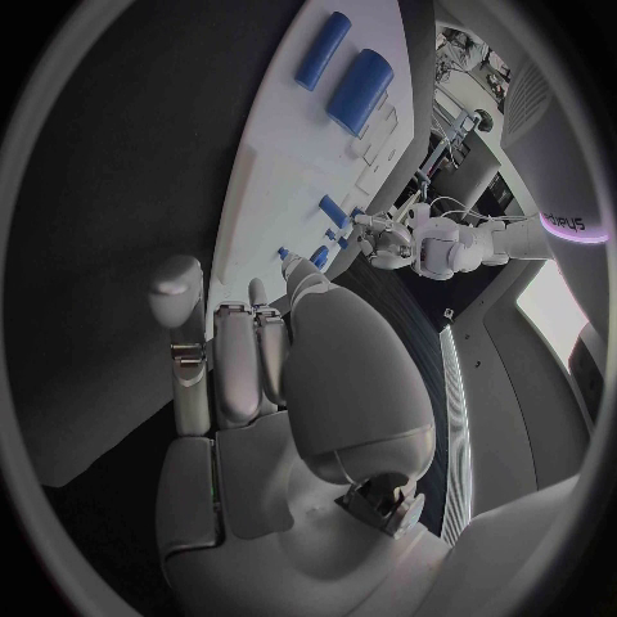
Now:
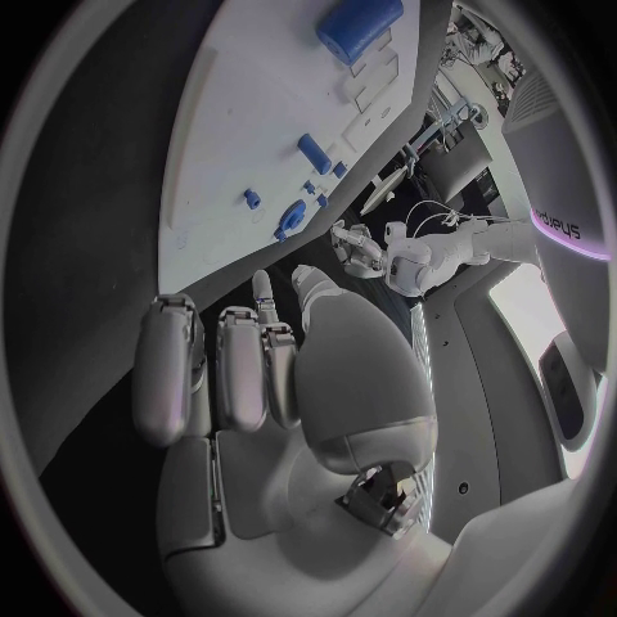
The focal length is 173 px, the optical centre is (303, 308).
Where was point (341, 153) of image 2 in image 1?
[355, 200]
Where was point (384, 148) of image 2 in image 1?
[396, 182]
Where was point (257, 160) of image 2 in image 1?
[288, 224]
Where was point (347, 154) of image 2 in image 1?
[361, 199]
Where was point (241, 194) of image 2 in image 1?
[275, 252]
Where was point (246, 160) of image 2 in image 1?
[279, 226]
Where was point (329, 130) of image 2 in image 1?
[344, 185]
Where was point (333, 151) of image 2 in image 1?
[348, 200]
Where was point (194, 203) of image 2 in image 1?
[241, 263]
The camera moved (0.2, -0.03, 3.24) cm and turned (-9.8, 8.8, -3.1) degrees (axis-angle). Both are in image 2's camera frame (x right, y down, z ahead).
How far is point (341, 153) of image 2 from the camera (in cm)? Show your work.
Same point in image 1: (355, 200)
Lens distortion: too large to triangulate
Depth by eye ≈ 24.4 cm
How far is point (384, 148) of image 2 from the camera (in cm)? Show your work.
Same point in image 1: (396, 182)
Lens distortion: too large to triangulate
Depth by eye ≈ 39.5 cm
